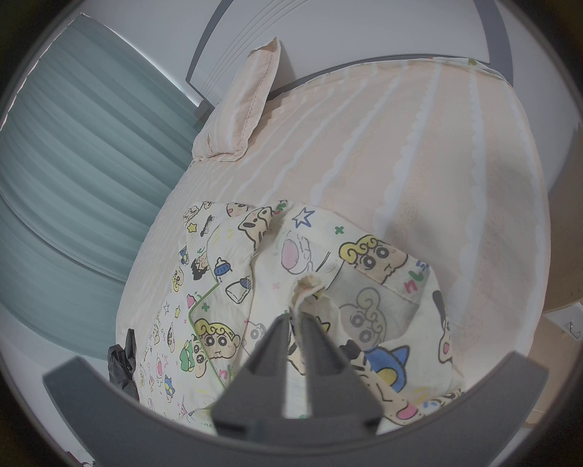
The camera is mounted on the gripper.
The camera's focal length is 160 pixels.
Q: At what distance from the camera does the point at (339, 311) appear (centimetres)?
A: roughly 10.6 centimetres
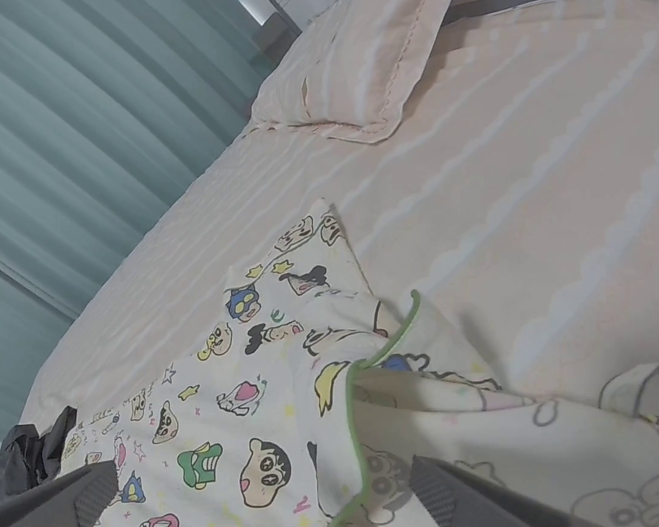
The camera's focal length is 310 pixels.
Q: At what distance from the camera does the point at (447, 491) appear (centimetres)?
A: roughly 6.8 centimetres
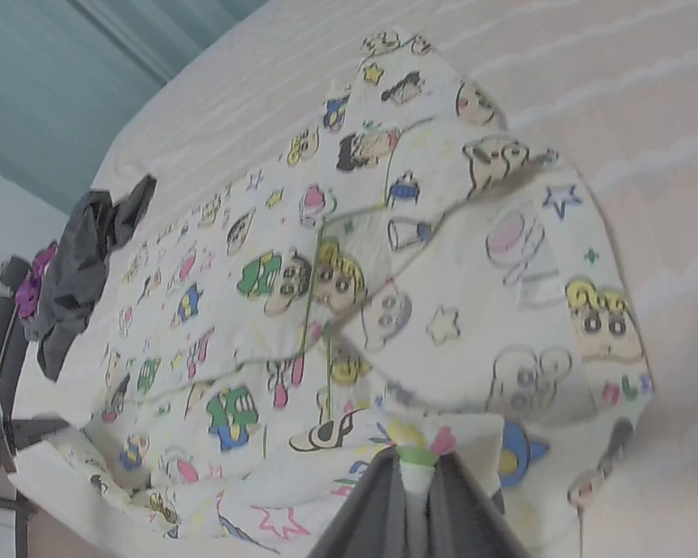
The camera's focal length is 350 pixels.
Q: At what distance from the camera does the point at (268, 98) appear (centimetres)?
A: roughly 50.7 centimetres
